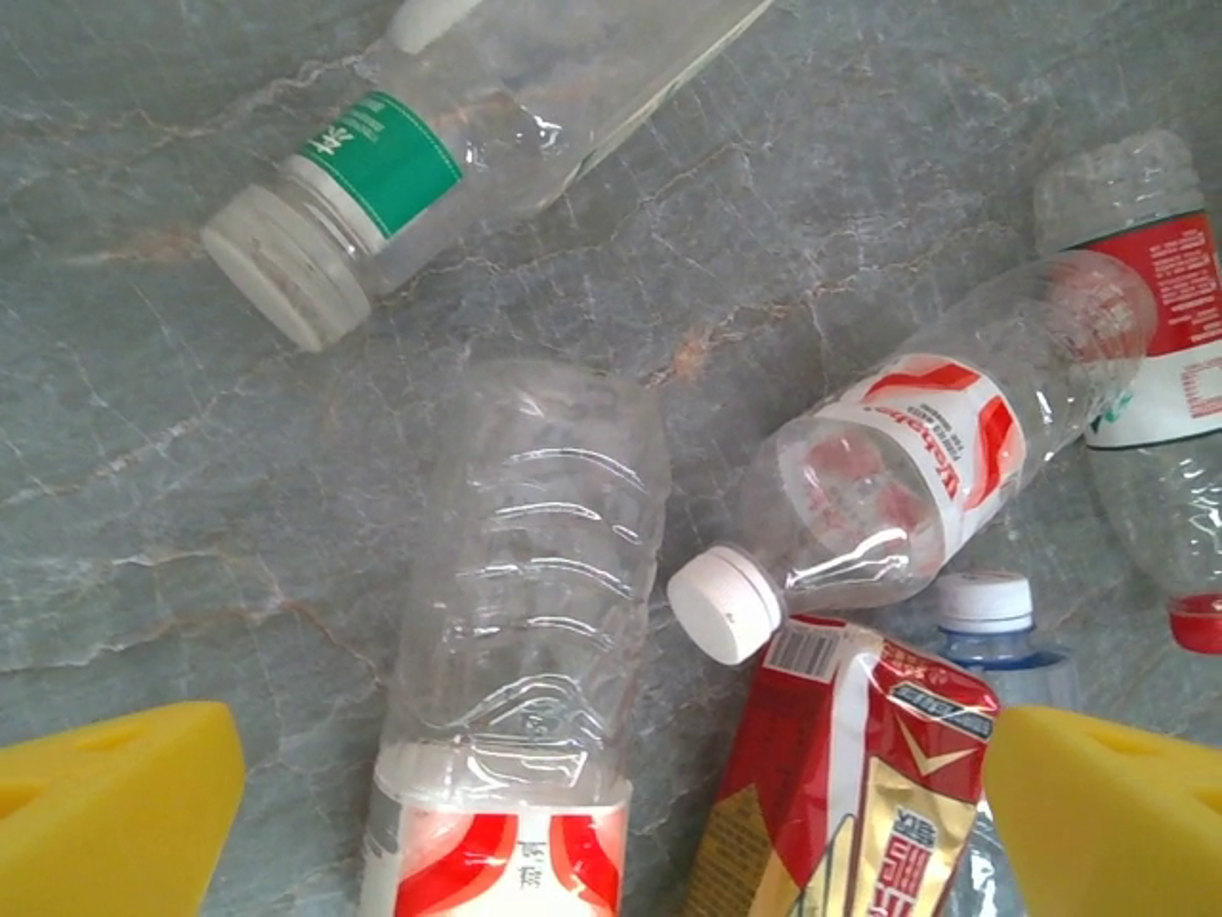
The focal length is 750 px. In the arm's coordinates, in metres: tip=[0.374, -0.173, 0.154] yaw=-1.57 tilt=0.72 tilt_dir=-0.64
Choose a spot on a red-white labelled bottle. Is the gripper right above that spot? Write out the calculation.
Red-white labelled bottle: pixel (518, 633)
Spot straight below the gripper: (437, 649)
Gap right in the image ≈ 0.017 m
Gap up in the image ≈ 0.003 m
Image right, in the arm's axes = (cos(yaw), sin(yaw)) = (cos(-1.57), sin(-1.57)) = (0.001, -1.000)
Image up, in the arm's axes = (-sin(yaw), cos(yaw)) = (1.000, 0.001)
Move = gap right · image right + gap up · image up = 0.017 · (0.001, -1.000) + 0.003 · (1.000, 0.001) = (0.003, -0.017) m
New position = tip + move = (0.374, -0.173) + (0.003, -0.017) = (0.377, -0.190) m
Length of the move = √(0.003² + (-0.017)²) = 0.017 m
Lined up (within 0.02 m)? 0.017 < 0.02, so yes
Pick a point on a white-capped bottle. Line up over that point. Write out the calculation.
White-capped bottle: pixel (898, 480)
Spot straight below the gripper: (437, 649)
Gap right in the image ≈ 0.135 m
Gap up in the image ≈ 0.041 m
Image right, in the arm's axes = (cos(yaw), sin(yaw)) = (cos(-1.57), sin(-1.57)) = (0.001, -1.000)
Image up, in the arm's axes = (-sin(yaw), cos(yaw)) = (1.000, 0.001)
Move = gap right · image right + gap up · image up = 0.135 · (0.001, -1.000) + 0.041 · (1.000, 0.001) = (0.041, -0.135) m
New position = tip + move = (0.374, -0.173) + (0.041, -0.135) = (0.415, -0.308) m
Length of the move = √(0.041² + (-0.135)²) = 0.141 m
Already lined up (within 0.02 m)? 0.141 ≥ 0.02, so no
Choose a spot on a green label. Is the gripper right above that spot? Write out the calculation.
Green label: pixel (411, 161)
Spot straight below the gripper: (437, 649)
Gap right in the image ≈ -0.008 m
Gap up in the image ≈ 0.117 m
Image right, in the arm's axes = (cos(yaw), sin(yaw)) = (cos(-1.57), sin(-1.57)) = (0.001, -1.000)
Image up, in the arm's axes = (-sin(yaw), cos(yaw)) = (1.000, 0.001)
Move = gap right · image right + gap up · image up = -0.008 · (0.001, -1.000) + 0.117 · (1.000, 0.001) = (0.117, 0.008) m
New position = tip + move = (0.374, -0.173) + (0.117, 0.008) = (0.491, -0.165) m
Length of the move = √(0.117² + 0.008²) = 0.117 m
Lined up (within 0.02 m)? 0.117 ≥ 0.02, so no
